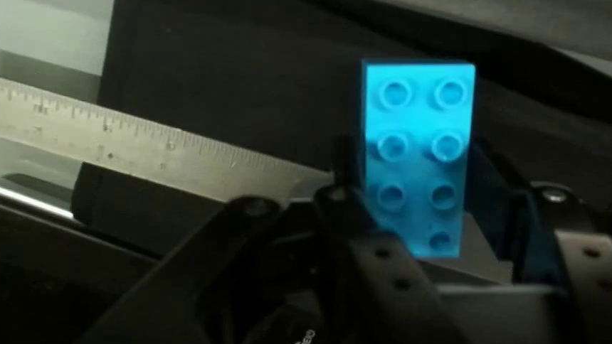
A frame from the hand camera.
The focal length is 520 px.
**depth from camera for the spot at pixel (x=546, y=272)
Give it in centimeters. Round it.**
10 cm, roughly.

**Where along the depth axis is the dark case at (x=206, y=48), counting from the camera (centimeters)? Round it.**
Its depth is about 22 cm.

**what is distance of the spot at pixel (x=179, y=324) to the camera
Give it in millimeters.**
It's about 86 mm away.

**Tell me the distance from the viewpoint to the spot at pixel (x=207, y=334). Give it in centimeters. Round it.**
Maybe 9 cm.

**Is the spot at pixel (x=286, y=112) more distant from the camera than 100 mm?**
Yes

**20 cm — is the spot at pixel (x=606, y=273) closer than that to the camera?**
Yes

